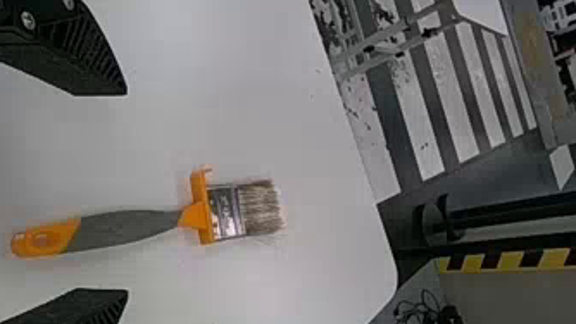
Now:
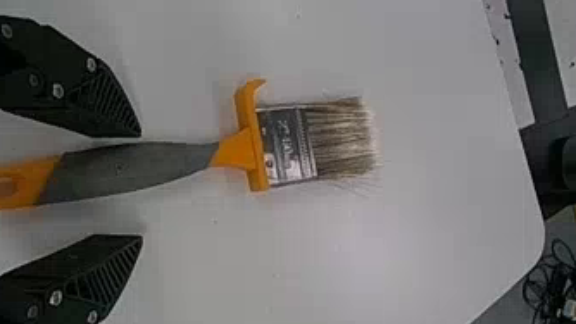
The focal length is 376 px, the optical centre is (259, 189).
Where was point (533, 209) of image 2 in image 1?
[388, 260]
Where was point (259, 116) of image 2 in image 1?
[208, 192]
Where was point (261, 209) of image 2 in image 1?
[209, 258]
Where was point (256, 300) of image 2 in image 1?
out of view
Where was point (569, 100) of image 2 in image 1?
[423, 175]
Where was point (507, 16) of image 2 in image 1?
[374, 108]
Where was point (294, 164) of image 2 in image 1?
[231, 225]
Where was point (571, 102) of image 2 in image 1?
[424, 177]
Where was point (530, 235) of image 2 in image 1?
[385, 280]
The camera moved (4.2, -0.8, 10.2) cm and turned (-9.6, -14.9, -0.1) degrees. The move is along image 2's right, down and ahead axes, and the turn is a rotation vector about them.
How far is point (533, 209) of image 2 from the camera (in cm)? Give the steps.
In image 1: (388, 260)
Lens distortion: small
With the camera's turn undone = (388, 260) rotated by (9.6, 14.9, 0.1) degrees = (507, 201)
Shift in x = 507 - 533 = -26 px
Pixels from centre = 507 - 259 = 248 px
Depth = (focal length * move right - pixels from centre * move ahead) / shift = (376 * 4.2 - 248 * 10.2) / (-26) = (1579.2 - 2529.6) / (-26) = -950.4 / (-26) = 36.6 cm
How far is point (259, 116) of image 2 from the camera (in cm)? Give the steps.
In image 1: (208, 192)
Lens distortion: small
With the camera's turn undone = (208, 192) rotated by (9.6, 14.9, 0.1) degrees = (307, 128)
Shift in x = 307 - 259 = 48 px
Pixels from centre = 307 - 259 = 48 px
Depth = (focal length * move right - pixels from centre * move ahead) / shift = (376 * 4.2 - 48 * 10.2) / 48 = (1579.2 - 489.6) / 48 = 1089.6 / 48 = 22.7 cm
